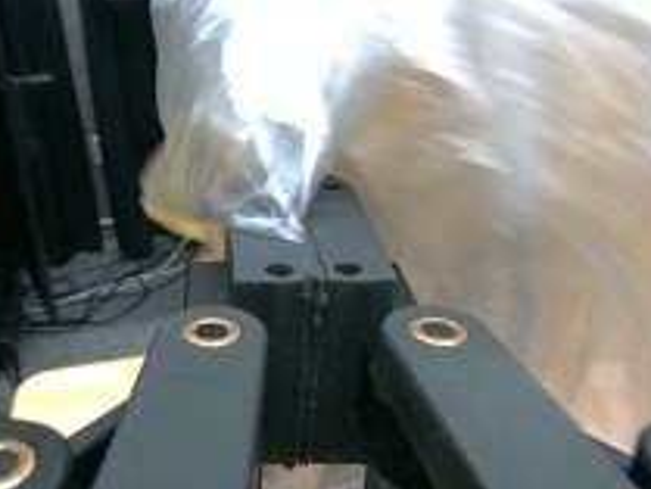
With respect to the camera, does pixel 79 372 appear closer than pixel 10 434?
No

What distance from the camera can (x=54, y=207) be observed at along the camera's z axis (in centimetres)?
204.4

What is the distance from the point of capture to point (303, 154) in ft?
0.347

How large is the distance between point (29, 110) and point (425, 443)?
1.498 meters

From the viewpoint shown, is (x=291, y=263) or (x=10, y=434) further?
(x=291, y=263)

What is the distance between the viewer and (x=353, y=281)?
87 mm

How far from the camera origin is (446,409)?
0.220ft

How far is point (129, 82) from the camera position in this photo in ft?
6.305

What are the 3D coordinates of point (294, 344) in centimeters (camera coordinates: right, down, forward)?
(-0.4, 1.3, 8.9)

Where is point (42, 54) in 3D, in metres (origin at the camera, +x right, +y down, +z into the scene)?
(-0.827, -0.556, 1.862)

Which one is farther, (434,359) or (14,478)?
(434,359)

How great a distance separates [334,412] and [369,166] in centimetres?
4.9

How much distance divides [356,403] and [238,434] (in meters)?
0.034

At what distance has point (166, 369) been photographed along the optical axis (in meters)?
0.068

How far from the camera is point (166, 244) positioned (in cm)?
219.2

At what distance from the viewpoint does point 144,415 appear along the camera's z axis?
0.061 m

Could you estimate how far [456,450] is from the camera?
6.3 cm

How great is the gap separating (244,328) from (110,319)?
70.96 inches

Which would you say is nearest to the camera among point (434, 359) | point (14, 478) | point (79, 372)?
point (14, 478)

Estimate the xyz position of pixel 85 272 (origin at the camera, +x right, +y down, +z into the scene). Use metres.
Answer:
(-0.746, 0.088, 2.024)

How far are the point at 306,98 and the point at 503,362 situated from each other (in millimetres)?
57

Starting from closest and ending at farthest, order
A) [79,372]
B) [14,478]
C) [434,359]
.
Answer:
[14,478] → [434,359] → [79,372]

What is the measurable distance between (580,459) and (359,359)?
0.034 m
